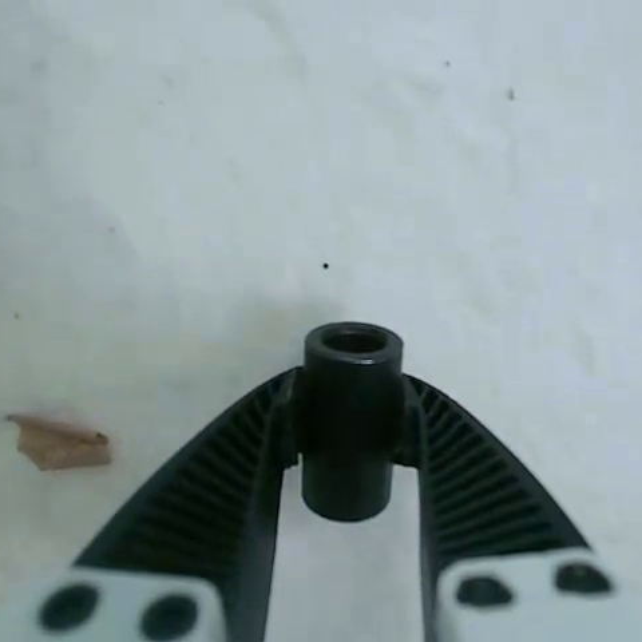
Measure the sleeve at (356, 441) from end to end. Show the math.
Real span: about 4.1 cm
Opposite edges: (341, 323), (366, 519)
Apparent span = sqrt((366 - 341)^2 + (519 - 323)^2) = 198 px
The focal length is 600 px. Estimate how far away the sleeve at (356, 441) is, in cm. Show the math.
Depth = focal length * real span / apparent span = 600 * 4.1 / 198 = 12.4 cm
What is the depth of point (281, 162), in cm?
12.9
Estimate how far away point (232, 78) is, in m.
0.127
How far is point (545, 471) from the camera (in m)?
0.139
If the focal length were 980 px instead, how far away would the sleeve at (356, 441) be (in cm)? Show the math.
Depth = focal length * real span / apparent span = 980 * 4.1 / 198 = 20.3 cm
